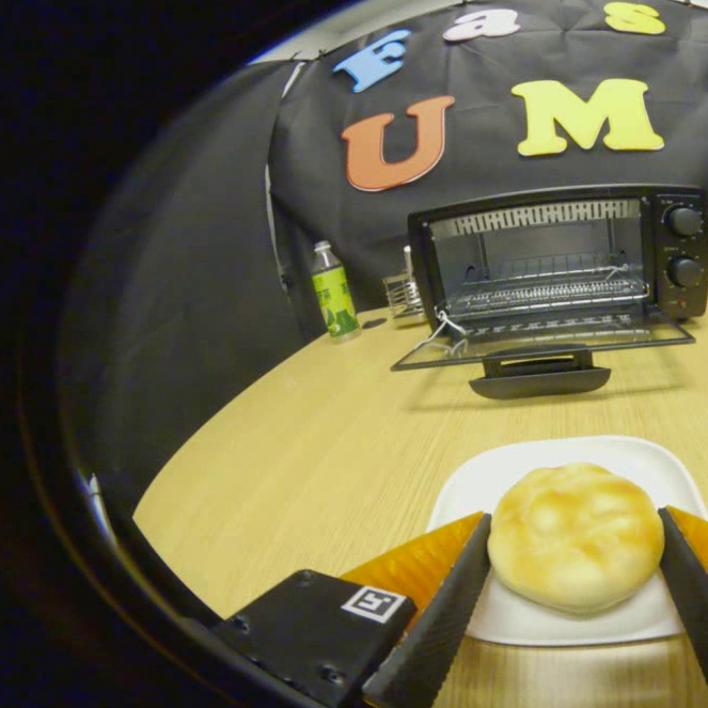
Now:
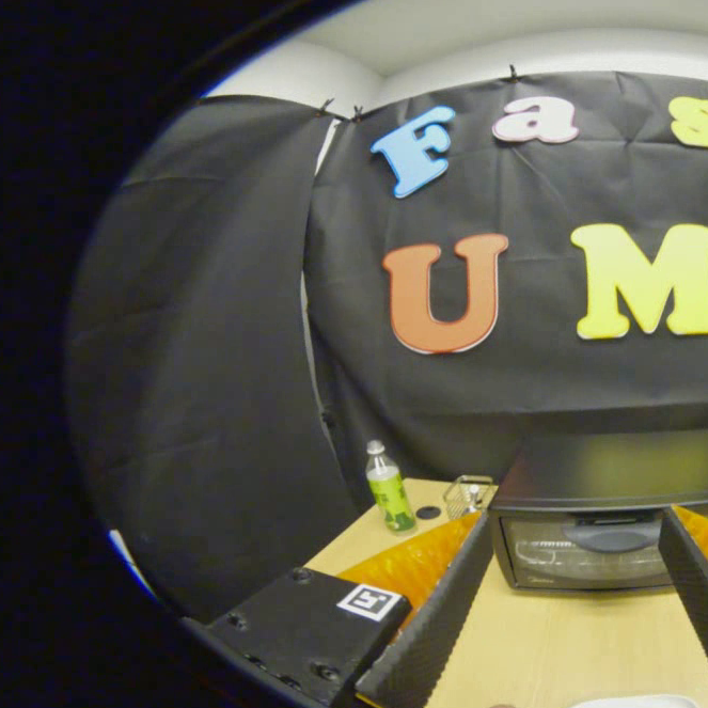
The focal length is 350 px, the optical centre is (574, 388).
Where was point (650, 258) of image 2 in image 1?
[585, 99]
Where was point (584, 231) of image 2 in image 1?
[524, 85]
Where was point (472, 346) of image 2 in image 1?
[421, 175]
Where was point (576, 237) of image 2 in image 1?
[516, 90]
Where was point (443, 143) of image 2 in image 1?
[399, 52]
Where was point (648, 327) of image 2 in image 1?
[586, 144]
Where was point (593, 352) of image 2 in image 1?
[534, 165]
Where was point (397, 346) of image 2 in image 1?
[352, 191]
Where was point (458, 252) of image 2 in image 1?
[409, 113]
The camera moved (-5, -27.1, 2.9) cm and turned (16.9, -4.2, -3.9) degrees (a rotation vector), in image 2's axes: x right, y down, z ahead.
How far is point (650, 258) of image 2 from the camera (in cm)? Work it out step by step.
In image 1: (585, 99)
Lens distortion: too large to triangulate
Estimated depth ~ 73.8 cm
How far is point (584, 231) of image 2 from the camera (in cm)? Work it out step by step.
In image 1: (524, 85)
Lens distortion: too large to triangulate
Estimated depth ~ 73.7 cm
